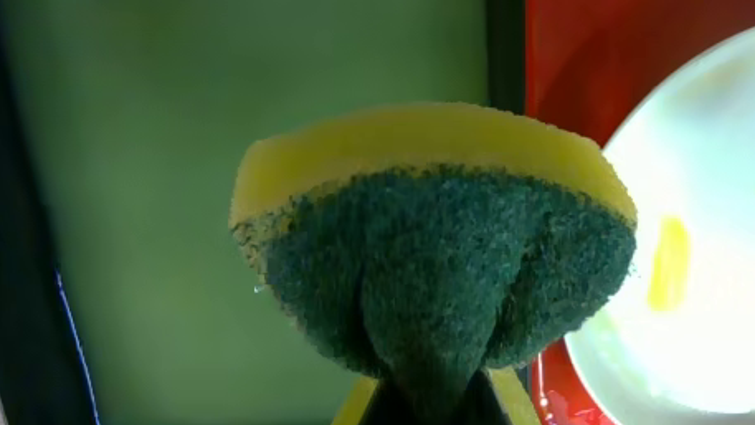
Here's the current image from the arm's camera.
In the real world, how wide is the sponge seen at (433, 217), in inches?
1.7 in.

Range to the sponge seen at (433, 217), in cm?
6.6 cm.

